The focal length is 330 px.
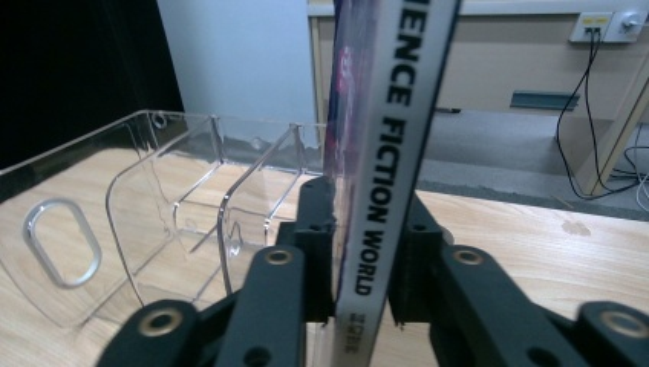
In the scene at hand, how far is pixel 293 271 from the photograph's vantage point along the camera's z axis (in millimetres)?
66

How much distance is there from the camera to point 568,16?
1.088 m

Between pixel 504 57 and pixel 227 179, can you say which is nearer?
pixel 227 179

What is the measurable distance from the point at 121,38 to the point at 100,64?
0.149 meters

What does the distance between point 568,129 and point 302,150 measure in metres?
1.722

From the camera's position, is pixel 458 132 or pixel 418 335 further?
pixel 458 132

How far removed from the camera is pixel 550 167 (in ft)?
5.134

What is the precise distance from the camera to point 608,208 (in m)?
1.343

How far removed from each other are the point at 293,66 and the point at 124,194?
1.424 m

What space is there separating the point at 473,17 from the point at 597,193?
0.940 meters

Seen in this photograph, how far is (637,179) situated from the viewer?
1437 millimetres

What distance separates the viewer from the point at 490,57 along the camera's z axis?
123.9 cm

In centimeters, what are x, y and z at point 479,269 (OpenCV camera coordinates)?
(3.1, 1.7, 6.7)

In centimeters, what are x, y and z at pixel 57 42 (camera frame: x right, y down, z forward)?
(-101.9, -54.1, 126.3)

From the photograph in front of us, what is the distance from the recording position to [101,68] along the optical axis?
1410 mm

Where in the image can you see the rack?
(164,222)

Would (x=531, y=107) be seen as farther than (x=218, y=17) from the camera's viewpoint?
No

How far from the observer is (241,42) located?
153.2 cm
